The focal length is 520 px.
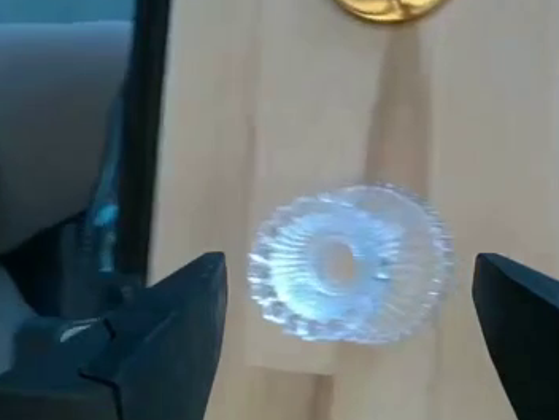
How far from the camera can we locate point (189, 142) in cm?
26.0

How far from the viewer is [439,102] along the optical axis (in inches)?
8.72

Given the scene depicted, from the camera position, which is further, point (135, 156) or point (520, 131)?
point (135, 156)

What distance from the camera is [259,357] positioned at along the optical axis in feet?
0.79

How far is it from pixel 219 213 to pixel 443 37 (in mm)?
132

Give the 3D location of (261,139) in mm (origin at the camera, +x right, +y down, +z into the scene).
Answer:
(-8, -34, 248)

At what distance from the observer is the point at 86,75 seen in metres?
0.55

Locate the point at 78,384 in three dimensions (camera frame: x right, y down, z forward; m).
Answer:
(-0.022, 0.019, 0.059)

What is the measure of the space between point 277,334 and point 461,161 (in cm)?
11.2

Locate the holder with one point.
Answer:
(348, 263)

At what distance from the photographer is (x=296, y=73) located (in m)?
0.24

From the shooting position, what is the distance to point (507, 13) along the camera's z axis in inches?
8.45

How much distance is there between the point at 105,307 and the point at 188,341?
0.19m

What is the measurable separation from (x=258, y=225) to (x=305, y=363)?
0.07 meters

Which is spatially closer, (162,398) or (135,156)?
(162,398)

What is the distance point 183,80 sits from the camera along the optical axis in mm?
264

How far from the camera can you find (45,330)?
8.49 inches

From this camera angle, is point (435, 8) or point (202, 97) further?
point (202, 97)
